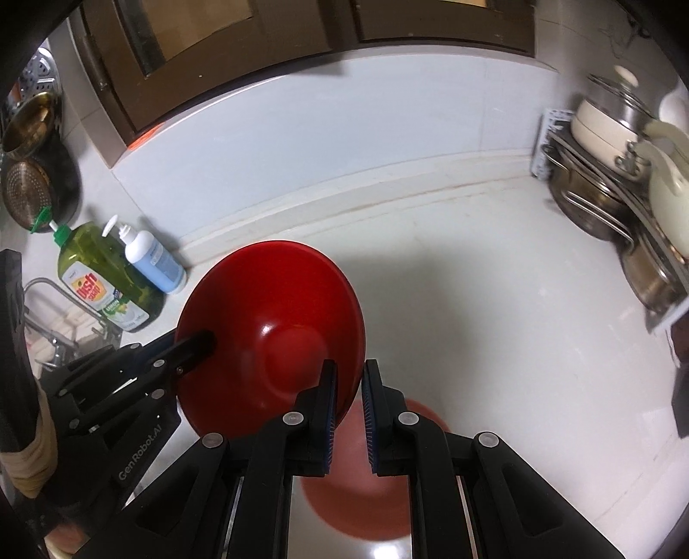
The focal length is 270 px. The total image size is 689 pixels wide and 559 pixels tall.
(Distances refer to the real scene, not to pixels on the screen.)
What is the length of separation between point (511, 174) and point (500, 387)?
39.4 centimetres

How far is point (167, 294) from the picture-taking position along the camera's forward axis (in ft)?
1.316

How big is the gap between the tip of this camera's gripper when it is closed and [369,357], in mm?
161

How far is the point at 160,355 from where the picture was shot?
0.109m

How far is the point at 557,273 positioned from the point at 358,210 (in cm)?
32.2

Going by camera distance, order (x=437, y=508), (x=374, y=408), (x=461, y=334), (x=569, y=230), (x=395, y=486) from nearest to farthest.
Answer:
(x=437, y=508)
(x=374, y=408)
(x=395, y=486)
(x=461, y=334)
(x=569, y=230)

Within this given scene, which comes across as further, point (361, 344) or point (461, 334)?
point (461, 334)

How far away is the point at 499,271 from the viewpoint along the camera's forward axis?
0.310 meters

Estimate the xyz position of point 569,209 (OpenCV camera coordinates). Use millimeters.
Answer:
(383, -149, 324)

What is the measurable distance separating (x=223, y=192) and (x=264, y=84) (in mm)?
173

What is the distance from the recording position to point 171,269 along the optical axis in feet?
1.194

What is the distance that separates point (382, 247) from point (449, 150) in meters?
0.204

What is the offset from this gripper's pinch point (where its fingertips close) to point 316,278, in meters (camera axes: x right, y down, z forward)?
(-0.017, -0.045, 0.002)

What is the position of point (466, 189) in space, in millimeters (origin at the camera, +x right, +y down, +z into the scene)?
(205, -182, 402)

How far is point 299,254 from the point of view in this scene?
12.8 centimetres

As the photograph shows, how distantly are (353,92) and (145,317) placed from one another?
0.466 m

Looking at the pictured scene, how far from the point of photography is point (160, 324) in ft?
1.212

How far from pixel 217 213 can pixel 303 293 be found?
1.043 ft

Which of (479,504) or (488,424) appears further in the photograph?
(488,424)

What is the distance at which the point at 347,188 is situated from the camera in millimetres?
381

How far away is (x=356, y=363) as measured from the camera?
3.95 inches

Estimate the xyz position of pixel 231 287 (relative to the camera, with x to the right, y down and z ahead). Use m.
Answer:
(-0.068, -0.005, 0.145)

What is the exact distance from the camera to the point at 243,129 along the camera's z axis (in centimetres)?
27.4

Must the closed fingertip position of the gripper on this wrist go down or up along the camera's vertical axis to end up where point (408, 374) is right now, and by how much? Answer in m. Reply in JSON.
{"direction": "down", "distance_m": 0.047}

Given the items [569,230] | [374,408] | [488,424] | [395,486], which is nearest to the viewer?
[374,408]

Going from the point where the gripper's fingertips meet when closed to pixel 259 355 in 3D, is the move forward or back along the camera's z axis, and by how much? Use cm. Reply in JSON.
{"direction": "forward", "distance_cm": 3.0}

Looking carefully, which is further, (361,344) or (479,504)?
(361,344)
